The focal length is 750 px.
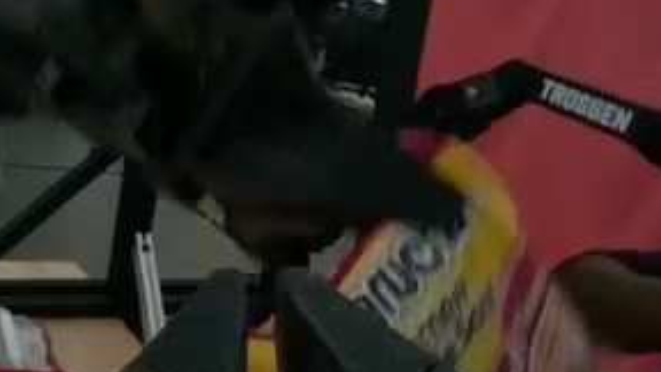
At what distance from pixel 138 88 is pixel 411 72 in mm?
2840

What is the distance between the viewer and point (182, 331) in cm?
8.0

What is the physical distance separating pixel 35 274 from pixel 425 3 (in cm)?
235.2

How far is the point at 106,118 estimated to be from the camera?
214 millimetres

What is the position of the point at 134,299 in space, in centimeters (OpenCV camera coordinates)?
(-23.4, 13.5, 85.9)

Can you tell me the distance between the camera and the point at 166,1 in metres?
0.201

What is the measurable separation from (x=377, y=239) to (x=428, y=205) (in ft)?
0.065

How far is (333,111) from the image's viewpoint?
236 mm

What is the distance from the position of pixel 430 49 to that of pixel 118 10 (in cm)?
283.2

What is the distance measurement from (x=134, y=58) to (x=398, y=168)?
8.7 centimetres

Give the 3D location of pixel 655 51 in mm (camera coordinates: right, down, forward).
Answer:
(895, -380, 2262)

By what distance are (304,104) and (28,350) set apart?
1.758 ft

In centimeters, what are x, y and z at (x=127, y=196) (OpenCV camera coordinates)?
(-24.0, 1.2, 85.1)

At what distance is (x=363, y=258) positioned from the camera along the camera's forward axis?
223 mm

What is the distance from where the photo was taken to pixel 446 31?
9.499ft

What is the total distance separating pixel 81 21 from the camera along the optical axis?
183 millimetres

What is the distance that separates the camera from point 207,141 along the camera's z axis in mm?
225

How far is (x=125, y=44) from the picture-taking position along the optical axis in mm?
197
